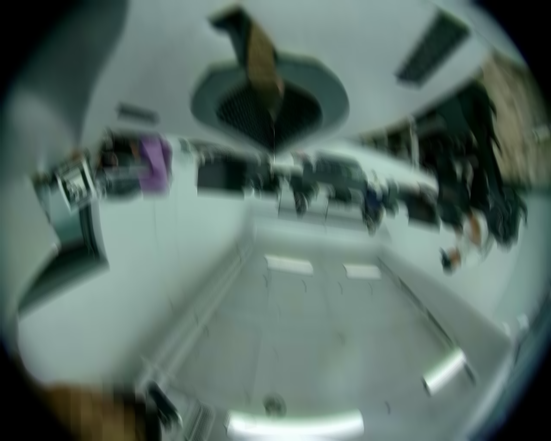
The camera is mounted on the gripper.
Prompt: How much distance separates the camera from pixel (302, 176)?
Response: roughly 1.39 m

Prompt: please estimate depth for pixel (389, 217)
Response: roughly 3.97 m

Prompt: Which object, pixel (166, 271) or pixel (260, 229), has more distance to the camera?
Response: pixel (260, 229)

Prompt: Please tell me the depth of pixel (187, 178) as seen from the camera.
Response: roughly 1.50 m

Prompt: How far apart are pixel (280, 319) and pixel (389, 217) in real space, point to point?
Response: roughly 5.02 m

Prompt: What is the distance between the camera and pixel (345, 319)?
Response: roughly 2.23 m

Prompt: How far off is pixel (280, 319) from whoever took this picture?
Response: roughly 2.23 m

